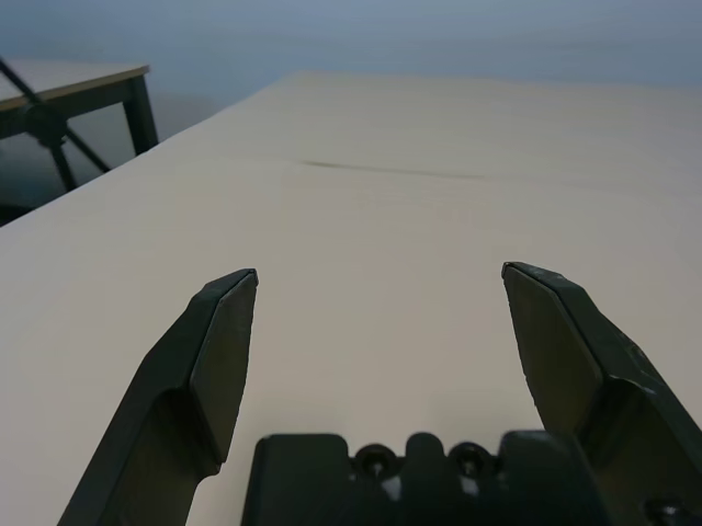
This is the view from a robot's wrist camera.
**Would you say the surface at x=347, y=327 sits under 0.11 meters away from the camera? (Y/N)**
N

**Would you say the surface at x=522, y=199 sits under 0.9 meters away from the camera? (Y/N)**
Y

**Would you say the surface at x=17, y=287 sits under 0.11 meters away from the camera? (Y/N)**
N

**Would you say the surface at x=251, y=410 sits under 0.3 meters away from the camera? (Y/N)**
Y

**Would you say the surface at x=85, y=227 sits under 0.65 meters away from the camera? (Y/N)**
Y

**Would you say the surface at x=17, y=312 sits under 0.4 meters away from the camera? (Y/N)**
Y

